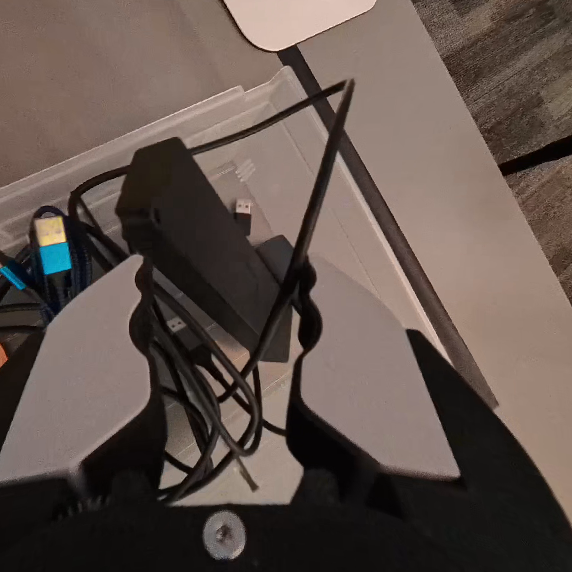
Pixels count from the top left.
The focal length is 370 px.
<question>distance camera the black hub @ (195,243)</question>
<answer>About 0.148 m.</answer>
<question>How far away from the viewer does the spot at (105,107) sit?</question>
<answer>About 0.263 m.</answer>
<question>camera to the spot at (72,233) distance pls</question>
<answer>About 0.175 m.</answer>
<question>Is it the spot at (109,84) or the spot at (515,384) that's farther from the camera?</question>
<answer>The spot at (515,384).</answer>
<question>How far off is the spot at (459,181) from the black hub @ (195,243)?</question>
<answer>About 0.356 m.</answer>
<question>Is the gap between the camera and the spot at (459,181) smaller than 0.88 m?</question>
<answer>Yes.</answer>
